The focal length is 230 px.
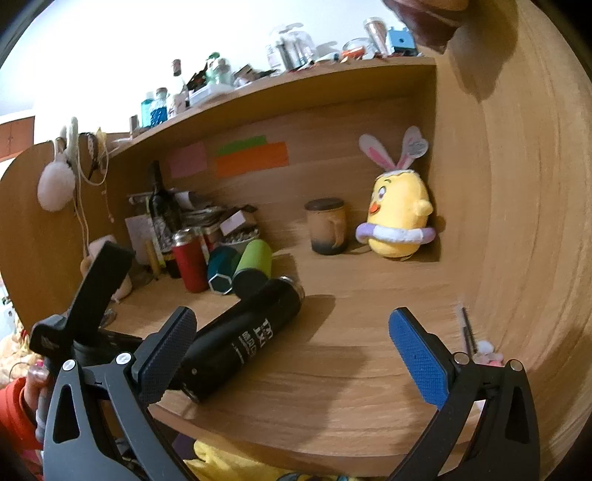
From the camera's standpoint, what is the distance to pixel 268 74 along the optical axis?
301 millimetres

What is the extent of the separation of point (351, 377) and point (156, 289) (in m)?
0.475

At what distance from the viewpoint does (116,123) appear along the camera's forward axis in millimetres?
619

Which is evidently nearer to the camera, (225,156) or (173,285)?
(173,285)

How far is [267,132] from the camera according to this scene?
20.81 inches

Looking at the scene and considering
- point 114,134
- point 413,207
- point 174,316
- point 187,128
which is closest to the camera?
point 174,316

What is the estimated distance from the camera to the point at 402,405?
6.05 inches

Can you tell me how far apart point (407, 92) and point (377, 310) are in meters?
0.447

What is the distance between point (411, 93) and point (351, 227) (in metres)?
0.368

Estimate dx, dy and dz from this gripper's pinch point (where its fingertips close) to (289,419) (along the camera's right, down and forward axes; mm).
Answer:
(-4, 126, 38)

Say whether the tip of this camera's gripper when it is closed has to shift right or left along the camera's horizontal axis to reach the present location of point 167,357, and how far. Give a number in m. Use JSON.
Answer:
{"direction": "left", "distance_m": 0.053}

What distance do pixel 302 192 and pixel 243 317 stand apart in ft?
1.312

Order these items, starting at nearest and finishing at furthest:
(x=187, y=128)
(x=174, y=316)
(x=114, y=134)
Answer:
(x=174, y=316) < (x=187, y=128) < (x=114, y=134)

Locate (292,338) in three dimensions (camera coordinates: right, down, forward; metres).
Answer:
(0.000, 0.122, 0.280)

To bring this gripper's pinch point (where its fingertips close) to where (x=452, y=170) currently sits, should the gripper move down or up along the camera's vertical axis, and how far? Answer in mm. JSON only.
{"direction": "up", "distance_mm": 153}

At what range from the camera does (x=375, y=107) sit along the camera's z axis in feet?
1.438

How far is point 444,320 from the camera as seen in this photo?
241mm

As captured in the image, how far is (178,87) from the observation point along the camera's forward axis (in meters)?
0.369

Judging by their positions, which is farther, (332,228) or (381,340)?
(332,228)

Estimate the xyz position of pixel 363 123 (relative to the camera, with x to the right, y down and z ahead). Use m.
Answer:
(0.168, -0.287, 0.462)

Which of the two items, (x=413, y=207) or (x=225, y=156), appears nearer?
(x=413, y=207)

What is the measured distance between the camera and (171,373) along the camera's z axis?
76mm

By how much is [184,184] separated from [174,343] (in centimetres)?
66.8

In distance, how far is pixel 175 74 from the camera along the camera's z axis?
356 mm

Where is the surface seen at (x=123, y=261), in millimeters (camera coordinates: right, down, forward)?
(-127, 12, 137)

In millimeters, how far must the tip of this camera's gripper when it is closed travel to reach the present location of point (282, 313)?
151

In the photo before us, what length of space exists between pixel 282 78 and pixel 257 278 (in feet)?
1.063
